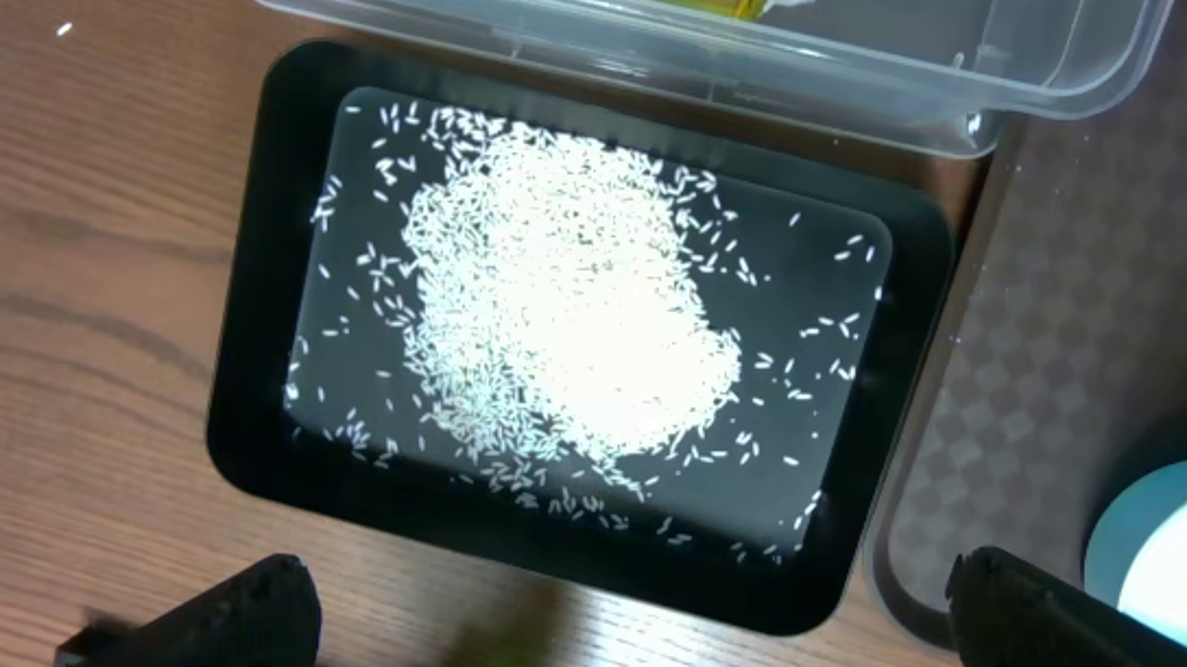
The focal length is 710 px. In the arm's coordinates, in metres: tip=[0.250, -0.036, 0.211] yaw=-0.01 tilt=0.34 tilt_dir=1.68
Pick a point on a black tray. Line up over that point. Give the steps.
Black tray: at (775, 596)
Spot straight below the gripper: (644, 354)
Error right in the picture ≈ 0.059 m
Error up in the picture ≈ -0.105 m
Picture right, in the arm's axes = (cos(yaw), sin(yaw)) = (cos(-0.01), sin(-0.01)) = (1.000, -0.010)
Picture up, in the arm's axes = (-sin(yaw), cos(yaw)) = (0.010, 1.000)
Move = error right × picture right + error up × picture up = 0.059 × (1.000, -0.010) + (-0.105) × (0.010, 1.000) = (0.058, -0.106) m
New position = tip + move = (0.250, -0.036) + (0.058, -0.106) = (0.308, -0.142) m
Distance to move = √(0.058² + (-0.106)²) = 0.121 m
Lined up to begin with (within 0.02 m)? 0.121 ≥ 0.02, so no
